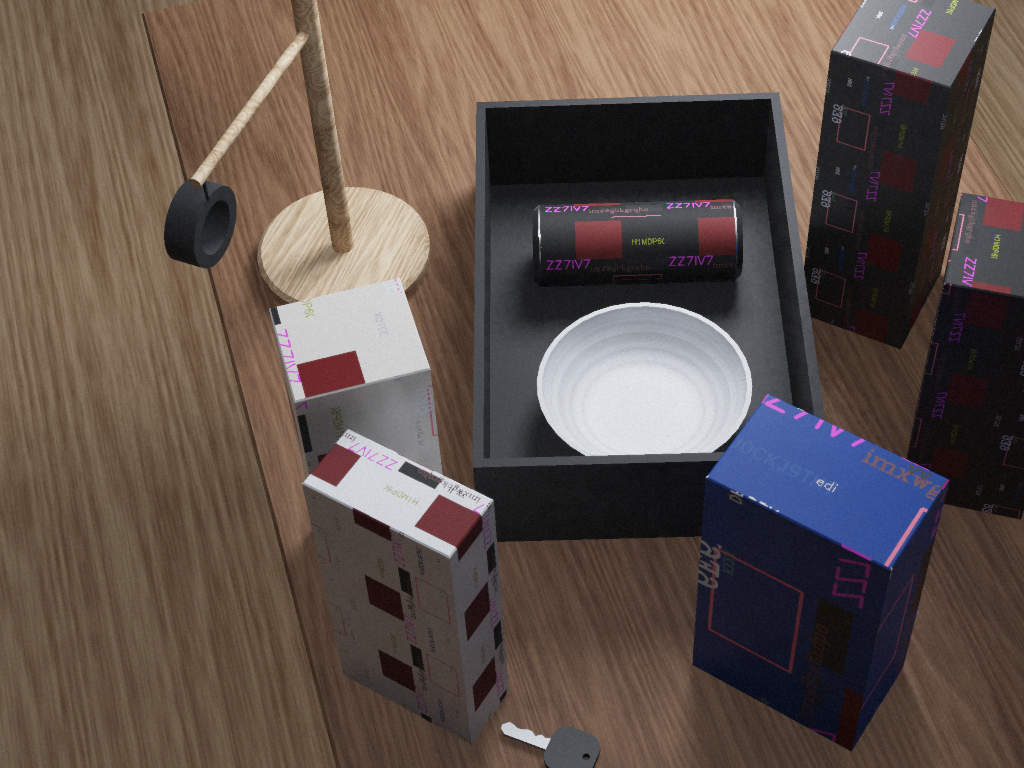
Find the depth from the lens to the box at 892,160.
around 1.065 metres
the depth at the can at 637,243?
around 1.179 metres
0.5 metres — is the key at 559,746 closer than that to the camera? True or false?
false
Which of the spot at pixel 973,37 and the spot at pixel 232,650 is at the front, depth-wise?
the spot at pixel 973,37
